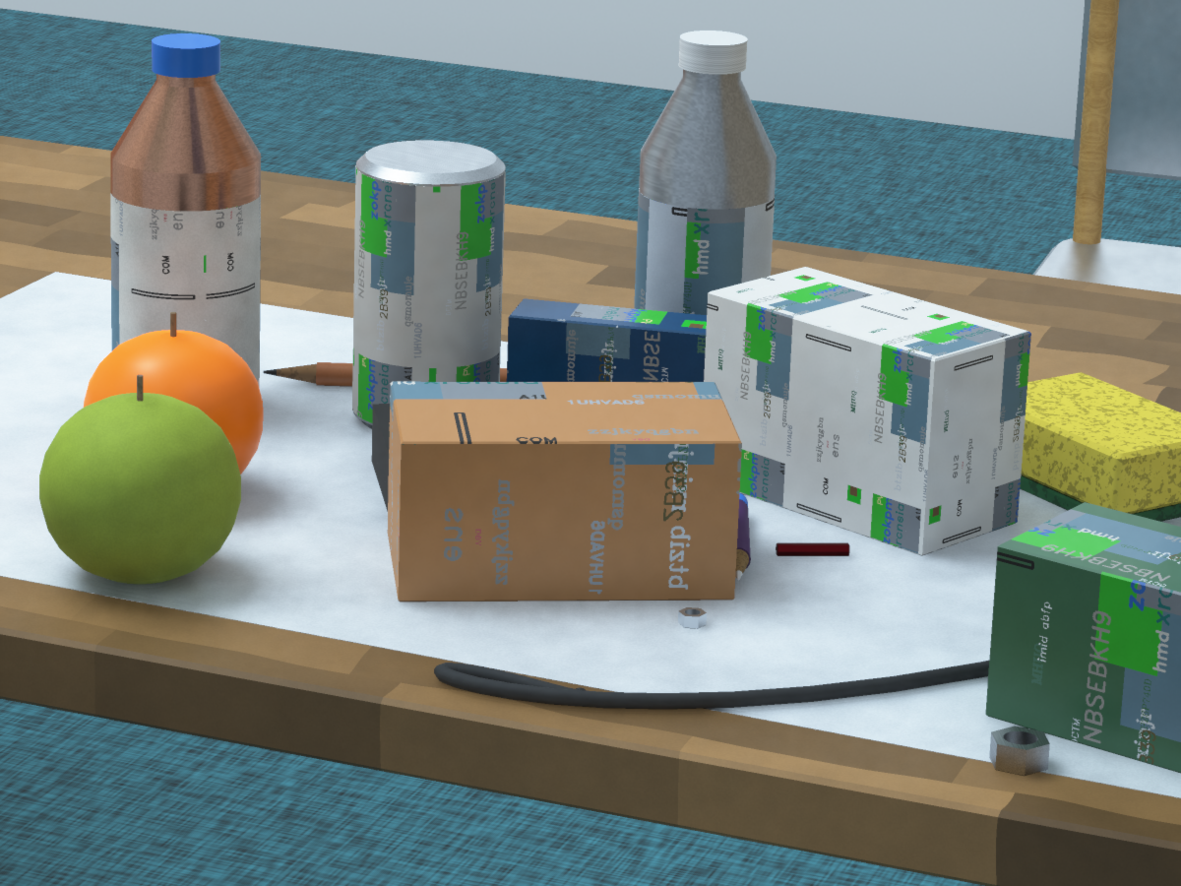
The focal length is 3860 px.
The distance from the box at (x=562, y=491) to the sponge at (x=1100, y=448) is 0.25 m.
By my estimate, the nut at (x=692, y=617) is 1.50 m from the camera.
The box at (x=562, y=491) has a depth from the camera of 1.51 m.
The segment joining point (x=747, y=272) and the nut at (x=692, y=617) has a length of 0.26 m.
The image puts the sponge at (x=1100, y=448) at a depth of 1.63 m.
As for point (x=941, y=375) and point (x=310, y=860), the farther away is point (x=310, y=860).
